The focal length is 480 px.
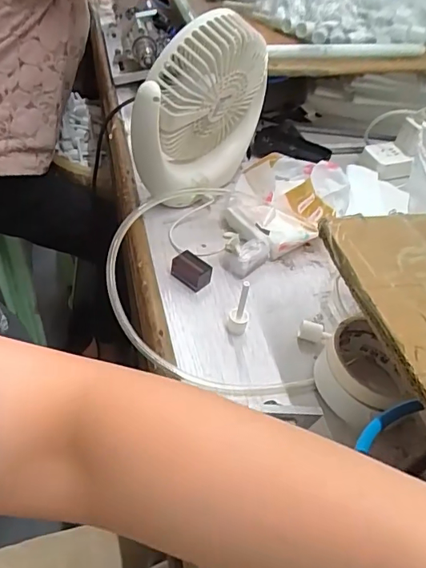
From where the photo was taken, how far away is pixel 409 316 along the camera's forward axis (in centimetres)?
32.7

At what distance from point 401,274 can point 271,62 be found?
1.308 ft

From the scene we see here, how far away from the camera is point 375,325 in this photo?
332mm

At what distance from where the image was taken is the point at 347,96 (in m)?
0.825

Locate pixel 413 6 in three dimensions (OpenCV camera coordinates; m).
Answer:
(0.302, -0.419, 0.734)

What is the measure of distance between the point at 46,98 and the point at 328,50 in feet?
1.533

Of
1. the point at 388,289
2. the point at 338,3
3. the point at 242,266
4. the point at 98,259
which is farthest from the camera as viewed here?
the point at 98,259

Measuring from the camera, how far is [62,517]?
0.214m

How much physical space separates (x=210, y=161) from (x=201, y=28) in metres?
0.173

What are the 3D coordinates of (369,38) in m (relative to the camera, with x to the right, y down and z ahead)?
(0.228, -0.359, 0.709)

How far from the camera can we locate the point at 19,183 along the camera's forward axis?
0.843 m

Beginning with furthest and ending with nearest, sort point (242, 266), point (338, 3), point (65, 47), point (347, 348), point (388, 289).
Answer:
1. point (65, 47)
2. point (338, 3)
3. point (242, 266)
4. point (347, 348)
5. point (388, 289)

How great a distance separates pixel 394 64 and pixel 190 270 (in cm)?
48.1

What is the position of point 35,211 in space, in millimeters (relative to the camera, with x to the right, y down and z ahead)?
(-322, -133, 863)

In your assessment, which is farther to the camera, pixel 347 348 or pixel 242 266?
pixel 242 266

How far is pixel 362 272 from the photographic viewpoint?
1.165ft

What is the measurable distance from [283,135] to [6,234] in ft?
1.821

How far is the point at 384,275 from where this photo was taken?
35.6 centimetres

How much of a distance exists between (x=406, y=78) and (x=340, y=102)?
10.9 cm

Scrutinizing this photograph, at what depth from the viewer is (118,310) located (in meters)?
0.446

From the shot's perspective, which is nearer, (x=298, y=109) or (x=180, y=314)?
(x=180, y=314)

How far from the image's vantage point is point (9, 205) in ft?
2.820
